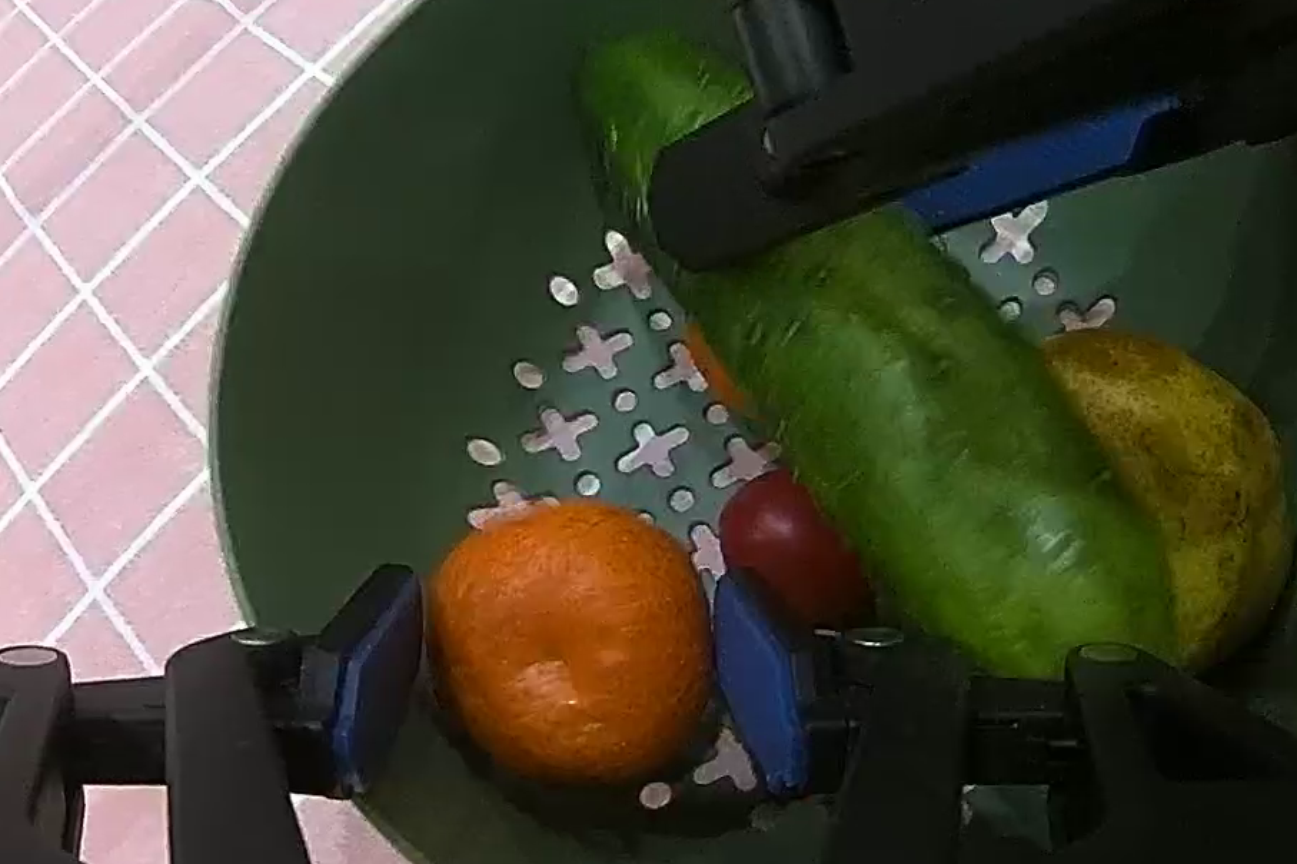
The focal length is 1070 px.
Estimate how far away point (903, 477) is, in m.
0.121
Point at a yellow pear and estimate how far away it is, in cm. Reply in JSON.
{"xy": [1191, 474], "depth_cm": 13.3}
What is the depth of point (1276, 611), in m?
0.140
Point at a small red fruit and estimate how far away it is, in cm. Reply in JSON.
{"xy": [784, 538], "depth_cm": 18.1}
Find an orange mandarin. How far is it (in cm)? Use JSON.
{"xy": [569, 638], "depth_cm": 13.8}
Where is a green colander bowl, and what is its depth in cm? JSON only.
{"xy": [333, 302], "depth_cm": 18.1}
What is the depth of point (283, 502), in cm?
15.8
